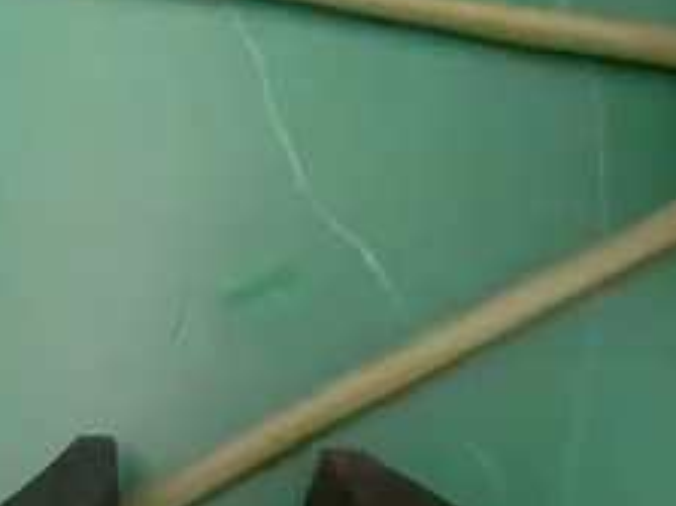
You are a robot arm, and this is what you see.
Operator: What is the distance between the camera and the bare stem at (422, 356)? Answer in cm.
Robot: 11.1 cm
Operator: Checking: how far is pixel (528, 389) from my camera right now? Answer in cm.
Robot: 11.2 cm
Operator: Please give distance of the bare stem at (422, 356) from pixel (568, 362). Answer in cm.
Robot: 1.6 cm
Operator: Estimate the distance from the camera to pixel (356, 83). Answer in cm.
Robot: 11.9 cm
Operator: Let me know the depth of pixel (592, 325). Answer in cm.
Robot: 11.5 cm
Operator: Pixel (471, 98) is how far from the camera? Answer in cm.
Robot: 12.0 cm
